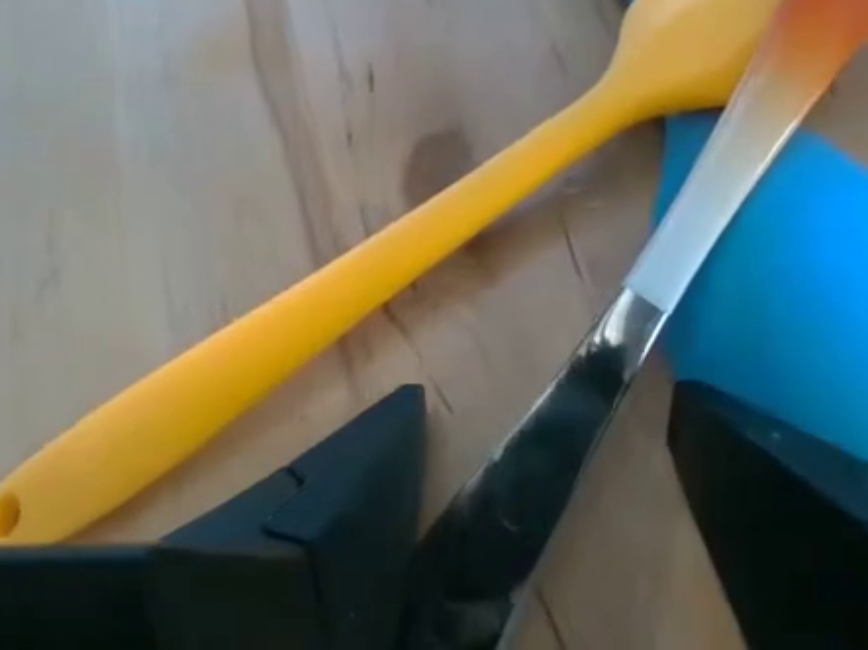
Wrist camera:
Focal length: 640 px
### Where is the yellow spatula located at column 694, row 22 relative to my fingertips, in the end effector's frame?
right 1.9 cm, up 6.1 cm, forward 1.0 cm

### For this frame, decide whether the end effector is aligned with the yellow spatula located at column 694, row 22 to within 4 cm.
no

